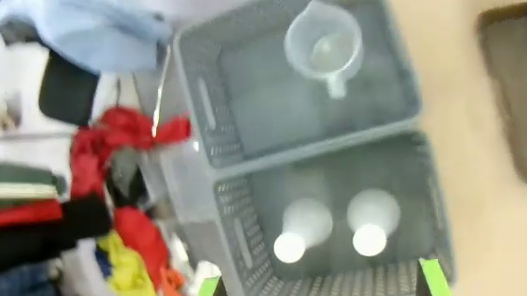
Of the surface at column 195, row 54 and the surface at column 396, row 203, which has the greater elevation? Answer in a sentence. The one that's higher is the surface at column 195, row 54.
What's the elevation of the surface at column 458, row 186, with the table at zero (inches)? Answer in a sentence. The surface at column 458, row 186 is 0.0 in above the table.
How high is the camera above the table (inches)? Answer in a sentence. The lens's height over the table is 21.7 in.
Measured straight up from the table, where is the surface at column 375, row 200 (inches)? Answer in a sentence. Measured up from the table, the surface at column 375, row 200 is at 1.9 in.
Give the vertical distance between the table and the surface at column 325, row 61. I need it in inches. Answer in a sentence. The surface at column 325, row 61 is 0.7 in above the table.
